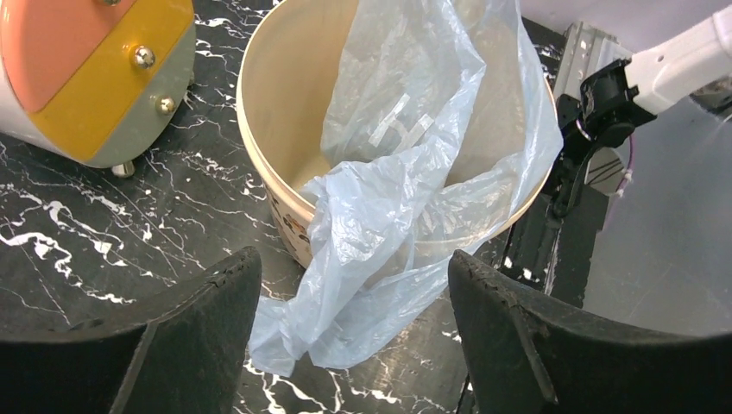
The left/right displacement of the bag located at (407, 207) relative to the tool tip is 3 cm to the right.
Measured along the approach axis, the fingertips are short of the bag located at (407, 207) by 4 cm.
